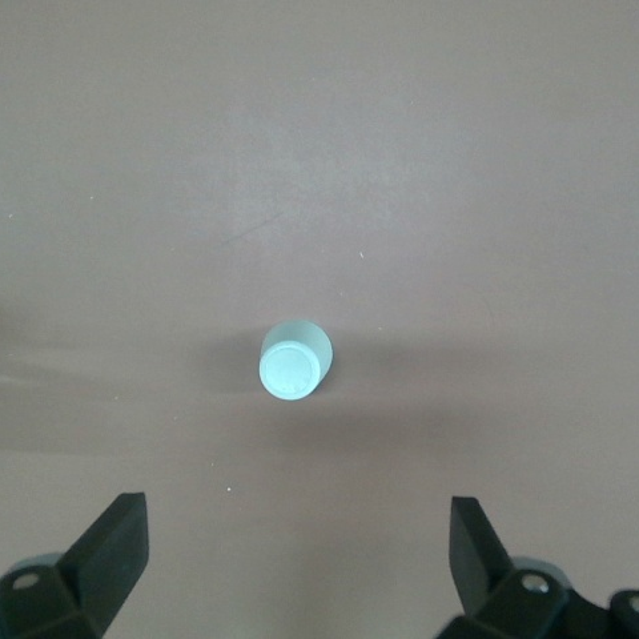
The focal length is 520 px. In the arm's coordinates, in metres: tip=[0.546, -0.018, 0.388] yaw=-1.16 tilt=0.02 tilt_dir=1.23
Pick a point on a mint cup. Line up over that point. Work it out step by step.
Mint cup: pixel (297, 361)
Spot straight below the gripper: (330, 339)
Offset right in the picture ≈ -0.027 m
Offset up in the picture ≈ -0.008 m
Picture right, in the arm's axes = (cos(yaw), sin(yaw)) = (cos(-1.16), sin(-1.16)) = (0.399, -0.917)
Picture up, in the arm's axes = (-sin(yaw), cos(yaw)) = (0.917, 0.399)
Move = offset right * picture right + offset up * picture up = -0.027 * (0.399, -0.917) + (-0.008) * (0.917, 0.399) = (-0.018, 0.022) m
Target = tip + move = (0.546, -0.018) + (-0.018, 0.022) = (0.528, 0.004) m
Length of the move = sqrt((-0.018)^2 + 0.022^2) = 0.028 m
Lined up before the move (within 0.02 m)? 0.028 >= 0.02, so no
